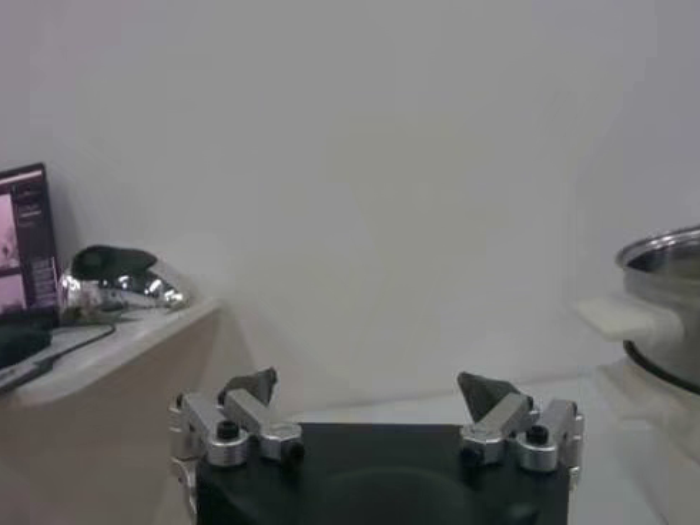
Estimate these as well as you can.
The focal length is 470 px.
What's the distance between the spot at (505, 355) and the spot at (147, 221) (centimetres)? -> Roughly 59.9 cm
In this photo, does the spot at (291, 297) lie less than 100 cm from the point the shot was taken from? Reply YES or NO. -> YES
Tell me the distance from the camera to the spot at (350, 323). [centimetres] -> Roughly 72.7 cm
